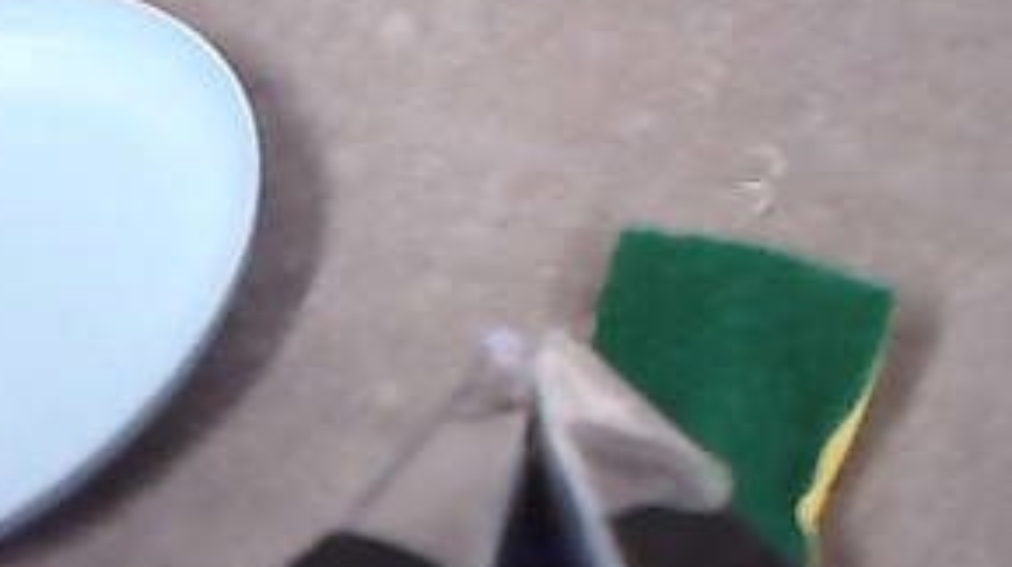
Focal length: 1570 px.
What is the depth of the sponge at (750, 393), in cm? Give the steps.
Real span ≈ 6.3 cm
Edges: (592, 341), (858, 430)
Span in the image = √((858 − 592)² + (430 − 341)²) = 280 px
Distance = focal length × real span / span in the image = 1570 × 6.3 / 280 = 35.3 cm
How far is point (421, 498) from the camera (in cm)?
10.0
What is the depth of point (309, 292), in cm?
42.6
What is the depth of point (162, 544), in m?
0.381
